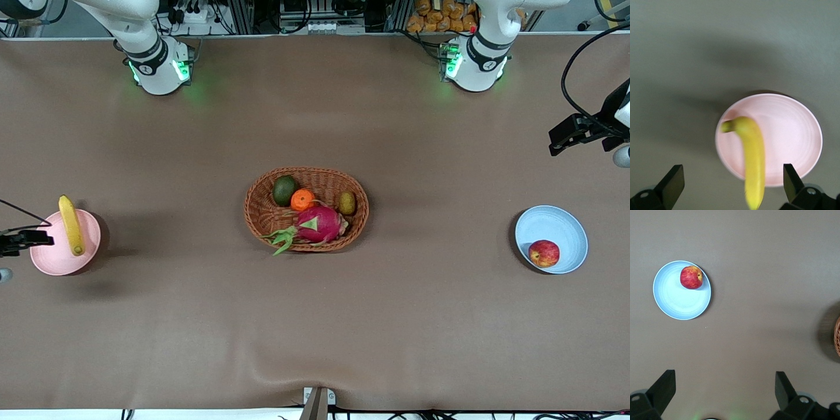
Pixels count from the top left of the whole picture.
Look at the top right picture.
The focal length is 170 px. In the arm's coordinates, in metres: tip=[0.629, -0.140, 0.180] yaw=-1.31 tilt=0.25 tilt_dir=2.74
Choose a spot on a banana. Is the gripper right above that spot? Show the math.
Banana: at (754, 153)
Spot straight below the gripper: (751, 109)
Offset right in the picture ≈ 0.010 m
Offset up in the picture ≈ -0.080 m
Picture right, in the arm's axes = (cos(yaw), sin(yaw)) = (cos(-1.31), sin(-1.31)) = (0.258, -0.966)
Picture up, in the arm's axes = (-sin(yaw), cos(yaw)) = (0.966, 0.258)
Move = offset right × picture right + offset up × picture up = 0.010 × (0.258, -0.966) + (-0.080) × (0.966, 0.258) = (-0.075, -0.030) m
Goal = tip + move = (0.629, -0.140) + (-0.075, -0.030) = (0.554, -0.170) m
Length of the move = √((-0.075)² + (-0.030)²) = 0.081 m
Lined up (within 0.02 m)? 0.081 ≥ 0.02, so no
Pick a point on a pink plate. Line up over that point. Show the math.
Pink plate: at (791, 136)
Spot straight below the gripper: (751, 109)
Offset right in the picture ≈ 0.079 m
Offset up in the picture ≈ -0.052 m
Picture right, in the arm's axes = (cos(yaw), sin(yaw)) = (cos(-1.31), sin(-1.31)) = (0.258, -0.966)
Picture up, in the arm's axes = (-sin(yaw), cos(yaw)) = (0.966, 0.258)
Move = offset right × picture right + offset up × picture up = 0.079 × (0.258, -0.966) + (-0.052) × (0.966, 0.258) = (-0.030, -0.090) m
Goal = tip + move = (0.629, -0.140) + (-0.030, -0.090) = (0.599, -0.230) m
Length of the move = √((-0.030)² + (-0.090)²) = 0.095 m
Lined up before moving (within 0.02 m)? 0.095 ≥ 0.02, so no
